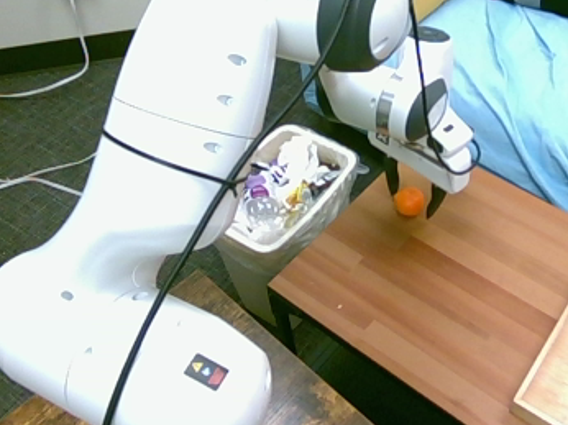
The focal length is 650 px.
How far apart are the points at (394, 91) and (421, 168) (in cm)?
21.9
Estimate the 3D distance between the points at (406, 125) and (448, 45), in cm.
14.7
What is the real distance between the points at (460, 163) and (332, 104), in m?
0.234
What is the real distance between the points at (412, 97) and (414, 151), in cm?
19.9
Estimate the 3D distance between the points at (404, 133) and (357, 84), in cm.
9.7
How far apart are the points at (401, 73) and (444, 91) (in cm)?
6.7
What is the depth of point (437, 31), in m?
0.957
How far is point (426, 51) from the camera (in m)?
0.929
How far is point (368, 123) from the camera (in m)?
0.934
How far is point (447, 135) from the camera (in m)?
1.014
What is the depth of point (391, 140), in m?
1.115
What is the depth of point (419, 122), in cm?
90.4
